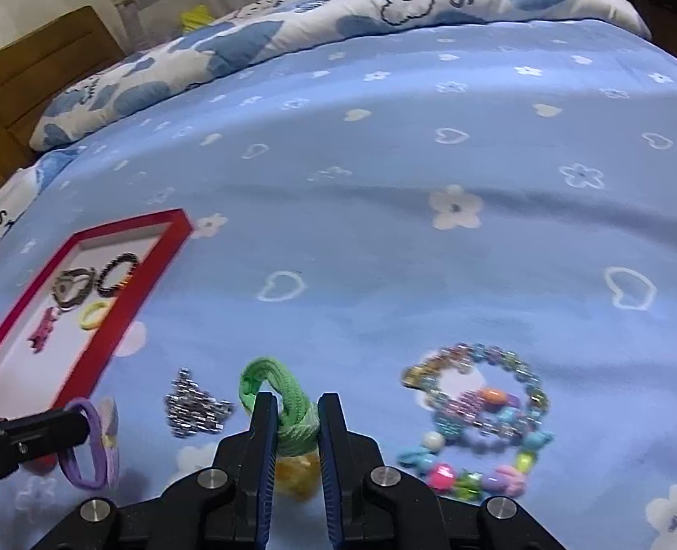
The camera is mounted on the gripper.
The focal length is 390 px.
Distance of the point at (346, 245) relative to the point at (102, 55), in cm? Digits only.
187.4
Looking at this photo, what's the depth of the point at (213, 316), in cm? Digits only.
28.1
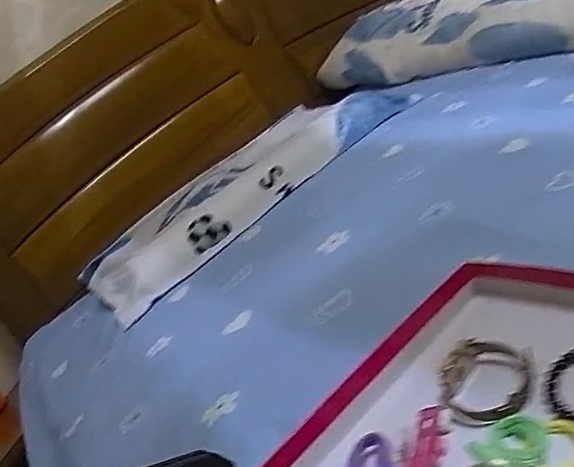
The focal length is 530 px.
Distance of the point at (318, 49) relative to the point at (537, 463), in cm? Digits only.
136.8
Looking at this photo, what's the depth of the point at (204, 404), in cm? Digits only.
47.8
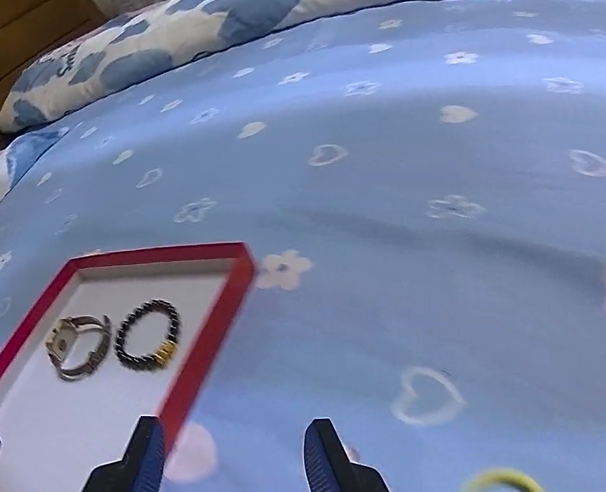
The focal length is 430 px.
Distance of the point at (516, 122) relative to the point at (292, 228), in cm? Digits only.
24.3
Looking at this photo, what's the depth of the point at (24, 36), in cm? Digits only.
122.9
